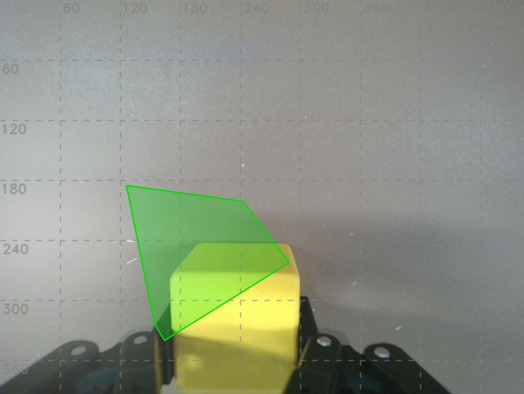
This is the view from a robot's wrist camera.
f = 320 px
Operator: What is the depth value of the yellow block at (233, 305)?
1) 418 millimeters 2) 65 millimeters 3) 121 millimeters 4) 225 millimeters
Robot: 3
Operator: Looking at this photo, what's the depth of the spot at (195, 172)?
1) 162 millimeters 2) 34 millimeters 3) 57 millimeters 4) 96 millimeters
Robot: 1
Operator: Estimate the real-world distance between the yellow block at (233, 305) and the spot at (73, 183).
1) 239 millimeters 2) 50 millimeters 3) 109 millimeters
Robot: 3
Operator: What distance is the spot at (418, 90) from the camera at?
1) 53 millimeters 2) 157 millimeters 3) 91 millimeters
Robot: 2
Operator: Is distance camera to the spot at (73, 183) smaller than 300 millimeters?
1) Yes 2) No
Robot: 1
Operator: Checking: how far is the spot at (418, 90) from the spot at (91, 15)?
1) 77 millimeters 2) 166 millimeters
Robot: 2
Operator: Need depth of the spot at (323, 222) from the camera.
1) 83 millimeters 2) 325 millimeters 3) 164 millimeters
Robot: 3
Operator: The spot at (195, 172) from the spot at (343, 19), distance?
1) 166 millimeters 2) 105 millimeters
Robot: 2
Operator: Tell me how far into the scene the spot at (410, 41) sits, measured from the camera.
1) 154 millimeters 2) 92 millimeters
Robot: 1
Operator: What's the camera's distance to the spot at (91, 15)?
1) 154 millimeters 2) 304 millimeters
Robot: 1
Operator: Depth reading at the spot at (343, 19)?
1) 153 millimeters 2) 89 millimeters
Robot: 1
